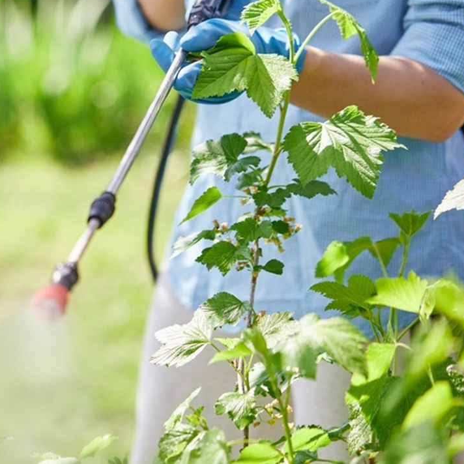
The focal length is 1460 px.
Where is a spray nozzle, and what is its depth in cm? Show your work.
Location: (56, 292)
Opposite edges: (41, 317), (73, 262)
Span in pixels = sqrt((73 - 41)**2 + (317 - 262)**2) = 64 px
Physical span ~ 6.7 cm
Depth = focal length * physical span / span in pixels = 1460 * 6.7 / 64 = 152.8 cm
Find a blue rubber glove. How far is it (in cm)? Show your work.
Location: (209, 40)
Opposite edges: (154, 58), (298, 38)
Span in pixels = sqrt((298 - 154)**2 + (58 - 38)**2) = 145 px
Physical span ~ 16.3 cm
Depth = focal length * physical span / span in pixels = 1460 * 16.3 / 145 = 164.1 cm
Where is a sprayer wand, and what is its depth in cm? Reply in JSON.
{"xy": [108, 199], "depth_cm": 160.7}
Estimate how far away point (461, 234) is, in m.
1.872
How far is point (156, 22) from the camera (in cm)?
214.4
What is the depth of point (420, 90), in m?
1.740
